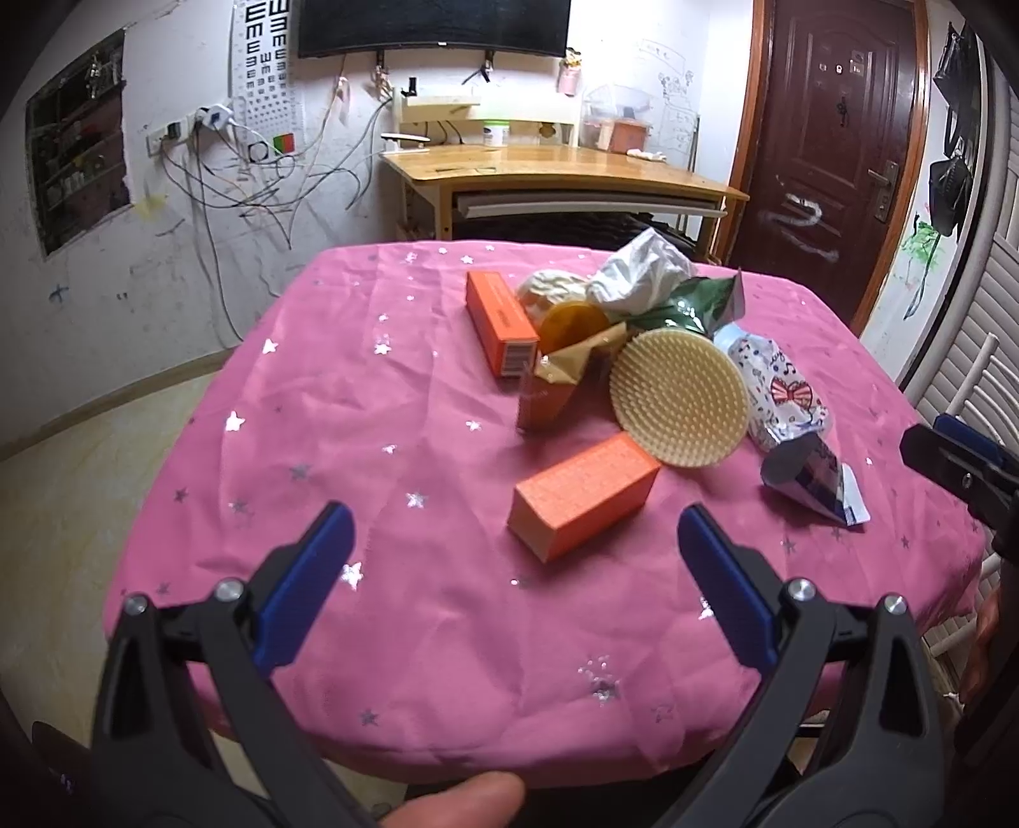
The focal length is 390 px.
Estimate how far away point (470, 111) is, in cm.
112.1
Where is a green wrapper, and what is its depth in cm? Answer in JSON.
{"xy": [698, 306], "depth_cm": 20.1}
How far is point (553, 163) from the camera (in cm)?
89.6
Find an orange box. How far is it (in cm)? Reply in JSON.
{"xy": [560, 507], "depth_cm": 12.8}
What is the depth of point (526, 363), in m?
0.210
